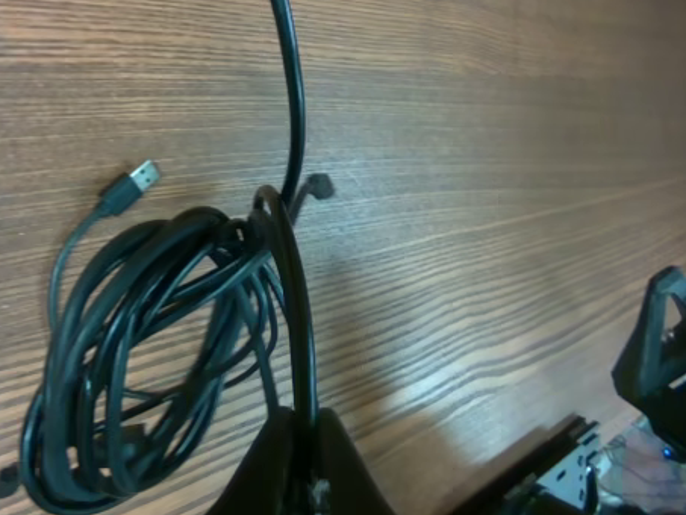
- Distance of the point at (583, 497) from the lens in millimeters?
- I'd estimate 491 millimetres.
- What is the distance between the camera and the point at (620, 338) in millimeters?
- 578 millimetres or so.
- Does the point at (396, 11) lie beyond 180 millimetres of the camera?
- yes
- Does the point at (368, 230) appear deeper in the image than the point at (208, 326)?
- yes
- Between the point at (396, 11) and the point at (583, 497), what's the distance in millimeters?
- Estimated: 473 millimetres.
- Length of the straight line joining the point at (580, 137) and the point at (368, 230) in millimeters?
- It's about 282 millimetres.
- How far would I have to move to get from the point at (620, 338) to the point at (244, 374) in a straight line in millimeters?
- Looks like 477 millimetres.
